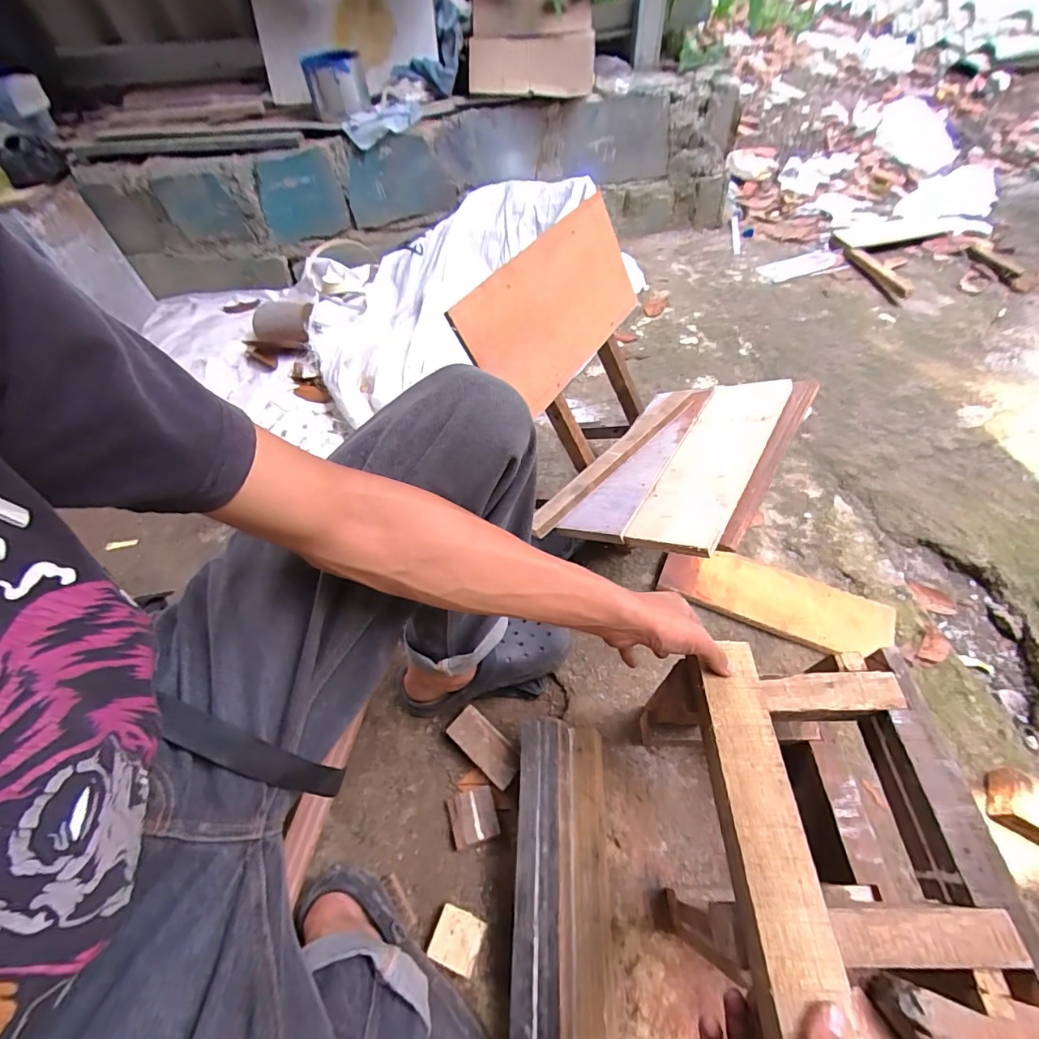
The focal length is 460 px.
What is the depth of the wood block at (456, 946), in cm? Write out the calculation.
Endpoints: (468, 911), (446, 970)
True size ≈ 7.4 cm
Size in the image = sqrt((468 - 446)^2 + (970 - 911)^2) = 63 px
Distance = focal length * true size / size in the image = 460 * 7.4 / 63 = 54.0 cm
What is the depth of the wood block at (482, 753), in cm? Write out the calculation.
Endpoints: (456, 717), (515, 776)
True size ≈ 12.3 cm
Size in the image = sqrt((515 - 456)^2 + (776 - 717)^2) = 83 px
Distance = focal length * true size / size in the image = 460 * 12.3 / 83 = 68.2 cm
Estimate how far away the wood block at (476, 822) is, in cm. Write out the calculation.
Endpoints: (466, 789), (479, 845)
True size ≈ 7.8 cm
Size in the image = sqrt((479 - 466)^2 + (845 - 789)^2) = 57 px
Distance = focal length * true size / size in the image = 460 * 7.8 / 57 = 62.9 cm
